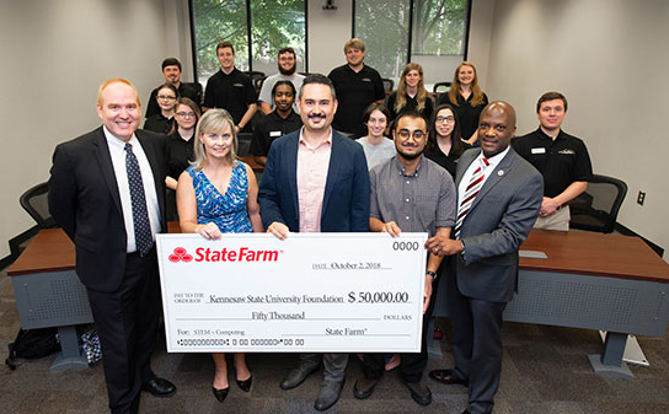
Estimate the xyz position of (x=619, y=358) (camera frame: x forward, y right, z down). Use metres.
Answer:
(2.53, 1.58, 0.84)

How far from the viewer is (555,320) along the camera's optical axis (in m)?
2.40

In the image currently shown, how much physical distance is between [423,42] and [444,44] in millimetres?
411

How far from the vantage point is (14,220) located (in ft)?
12.6

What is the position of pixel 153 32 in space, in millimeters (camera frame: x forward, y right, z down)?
(7311, -2951, -2840)

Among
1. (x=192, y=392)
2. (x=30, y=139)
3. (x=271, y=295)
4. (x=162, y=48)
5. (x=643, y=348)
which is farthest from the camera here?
(x=162, y=48)

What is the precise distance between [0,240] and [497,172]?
3886 mm

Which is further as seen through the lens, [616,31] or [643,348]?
[616,31]

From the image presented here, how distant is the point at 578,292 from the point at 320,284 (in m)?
1.41

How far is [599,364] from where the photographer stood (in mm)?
2564

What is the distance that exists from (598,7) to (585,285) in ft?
13.6

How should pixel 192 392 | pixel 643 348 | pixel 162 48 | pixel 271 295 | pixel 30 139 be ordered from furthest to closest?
1. pixel 162 48
2. pixel 30 139
3. pixel 643 348
4. pixel 192 392
5. pixel 271 295

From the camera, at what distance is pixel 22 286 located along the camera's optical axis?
2269 mm

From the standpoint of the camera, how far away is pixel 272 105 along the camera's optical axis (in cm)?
422

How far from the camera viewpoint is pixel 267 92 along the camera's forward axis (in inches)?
166

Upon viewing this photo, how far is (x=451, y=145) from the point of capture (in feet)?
9.03

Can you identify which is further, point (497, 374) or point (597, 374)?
point (597, 374)

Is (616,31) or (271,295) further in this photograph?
(616,31)

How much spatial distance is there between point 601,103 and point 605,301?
3317 mm

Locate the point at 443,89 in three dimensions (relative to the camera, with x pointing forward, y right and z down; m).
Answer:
(8.73, 2.09, -2.27)

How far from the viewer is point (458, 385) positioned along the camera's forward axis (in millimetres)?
2393

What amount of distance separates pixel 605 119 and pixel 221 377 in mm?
4586

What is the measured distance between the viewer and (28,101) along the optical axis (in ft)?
13.3
